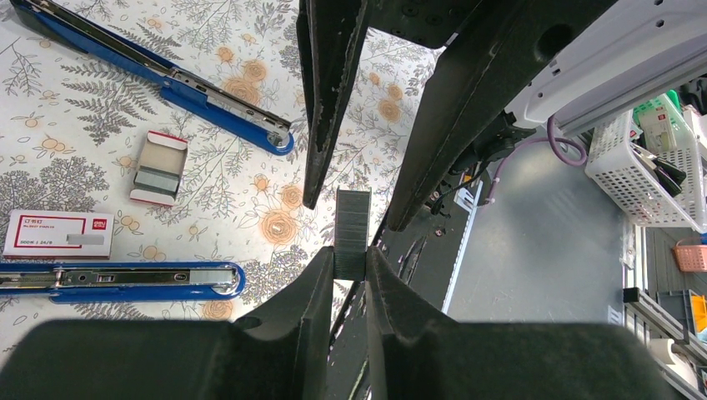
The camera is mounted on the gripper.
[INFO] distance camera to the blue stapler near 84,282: 280 mm
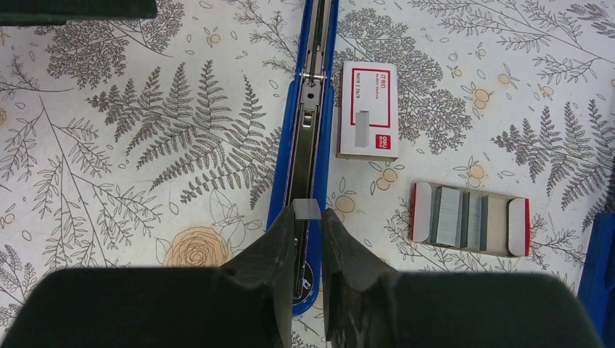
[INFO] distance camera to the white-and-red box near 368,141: 204 mm
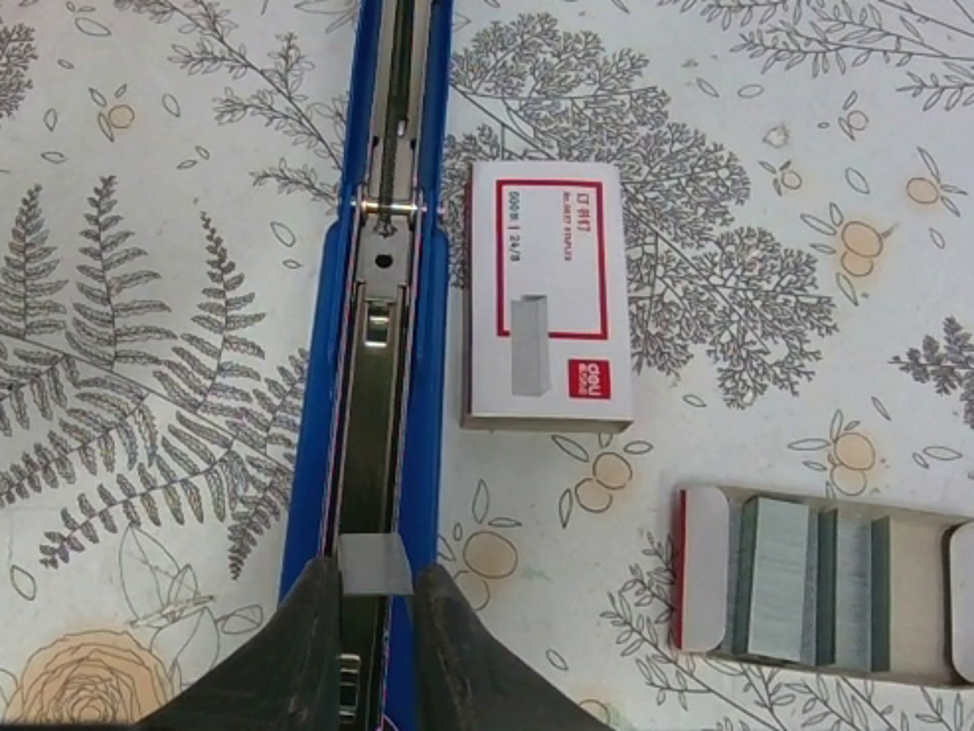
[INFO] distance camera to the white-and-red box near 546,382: 202 mm
